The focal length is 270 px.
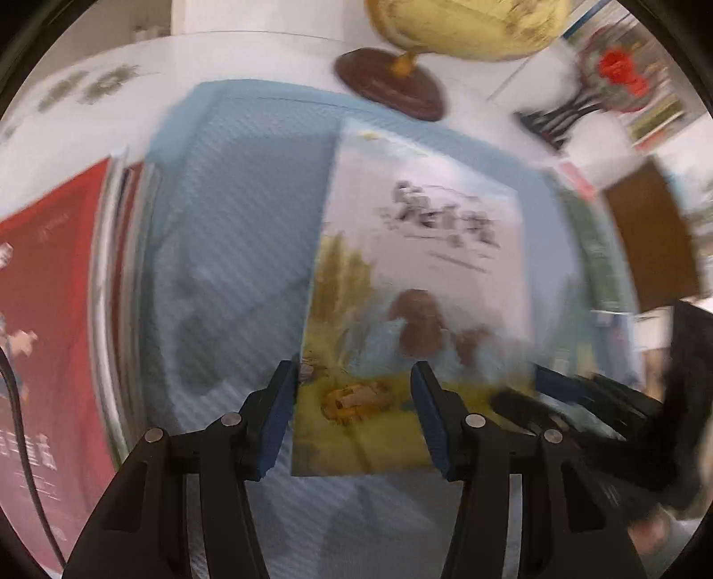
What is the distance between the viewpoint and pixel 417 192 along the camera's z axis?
16.8cm

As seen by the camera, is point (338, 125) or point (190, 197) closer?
point (190, 197)

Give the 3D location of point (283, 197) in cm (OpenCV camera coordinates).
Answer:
(-3.9, -5.6, 14.4)

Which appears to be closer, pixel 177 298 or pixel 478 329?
pixel 177 298

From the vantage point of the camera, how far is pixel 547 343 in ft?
0.62

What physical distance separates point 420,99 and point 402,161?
117mm

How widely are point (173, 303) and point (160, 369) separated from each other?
0.03 metres

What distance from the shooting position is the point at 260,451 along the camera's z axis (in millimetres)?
65

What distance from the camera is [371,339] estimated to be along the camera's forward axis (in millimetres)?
128

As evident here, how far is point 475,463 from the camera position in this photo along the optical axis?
0.179 ft

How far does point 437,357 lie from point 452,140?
21.5 centimetres

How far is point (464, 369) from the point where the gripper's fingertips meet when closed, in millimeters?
64

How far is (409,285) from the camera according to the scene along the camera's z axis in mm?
145

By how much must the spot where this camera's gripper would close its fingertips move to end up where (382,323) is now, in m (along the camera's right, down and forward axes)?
(0.014, -0.022, 0.002)

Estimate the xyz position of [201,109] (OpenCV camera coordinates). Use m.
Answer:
(-0.112, -0.139, 0.143)

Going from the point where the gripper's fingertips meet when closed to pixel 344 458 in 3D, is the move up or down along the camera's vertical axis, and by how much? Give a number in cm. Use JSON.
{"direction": "down", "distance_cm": 3.8}

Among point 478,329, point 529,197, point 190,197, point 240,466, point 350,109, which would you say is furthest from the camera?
point 529,197

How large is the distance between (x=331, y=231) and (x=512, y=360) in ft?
0.47

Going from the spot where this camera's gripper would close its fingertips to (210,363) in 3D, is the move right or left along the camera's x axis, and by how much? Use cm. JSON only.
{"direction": "left", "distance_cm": 6.4}

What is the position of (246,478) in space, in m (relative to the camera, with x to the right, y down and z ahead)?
(-0.030, 0.050, 0.060)

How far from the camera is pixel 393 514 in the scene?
0.12 metres

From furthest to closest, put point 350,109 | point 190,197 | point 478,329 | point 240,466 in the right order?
point 350,109 → point 478,329 → point 190,197 → point 240,466

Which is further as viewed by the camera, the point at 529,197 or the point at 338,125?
the point at 529,197

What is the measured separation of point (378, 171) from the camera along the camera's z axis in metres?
0.16

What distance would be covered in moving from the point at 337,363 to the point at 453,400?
0.06m

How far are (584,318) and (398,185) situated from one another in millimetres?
251

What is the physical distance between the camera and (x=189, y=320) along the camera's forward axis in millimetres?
111
